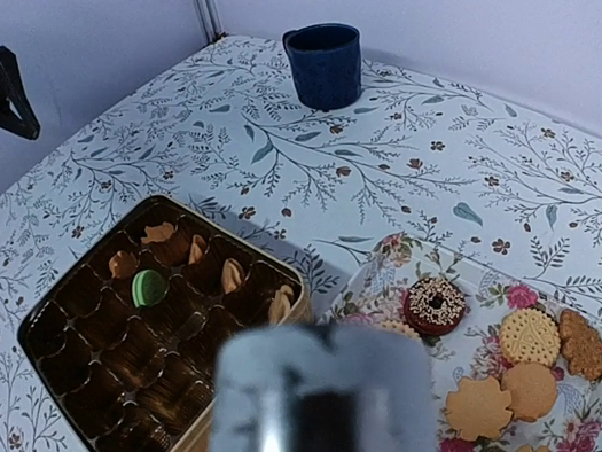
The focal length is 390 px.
<question>Who is nearer to the camera, pixel x=132, y=111 or pixel x=185, y=17?</question>
<answer>The nearer one is pixel x=132, y=111.</answer>
<question>Who is nearer to the camera, pixel x=408, y=311 or pixel x=382, y=161?</question>
<answer>The nearer one is pixel x=408, y=311.</answer>
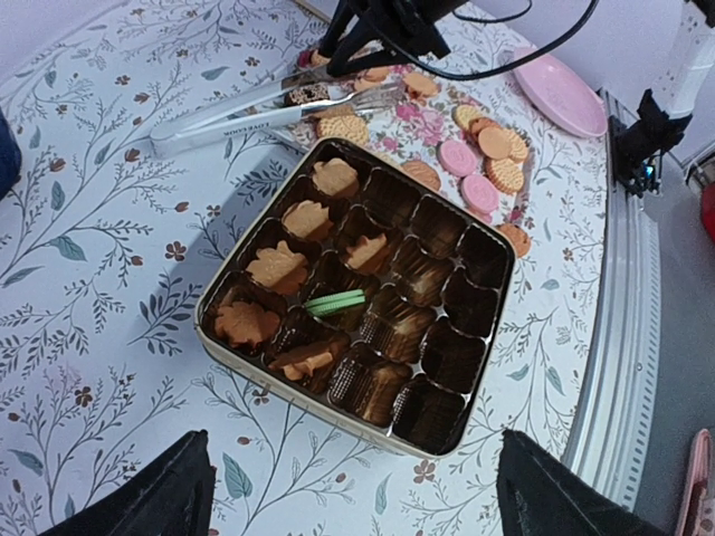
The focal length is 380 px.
<question>Who is nearer to the camera, pixel x=533, y=25 or pixel x=234, y=87?</question>
<answer>The nearer one is pixel x=234, y=87.</answer>
<question>Who is nearer to the camera, pixel x=592, y=373 or pixel x=545, y=171?</question>
<answer>The nearer one is pixel x=592, y=373.</answer>
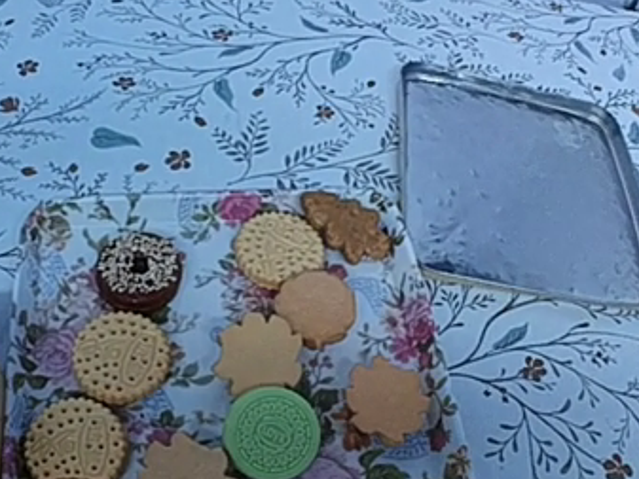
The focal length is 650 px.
<question>Who is nearer to the camera, pixel x=90, y=8 or pixel x=281, y=419?</question>
<answer>The nearer one is pixel x=281, y=419.</answer>
<question>Who is nearer to the camera, pixel x=63, y=440 or pixel x=127, y=110?</question>
<answer>The nearer one is pixel x=63, y=440.</answer>
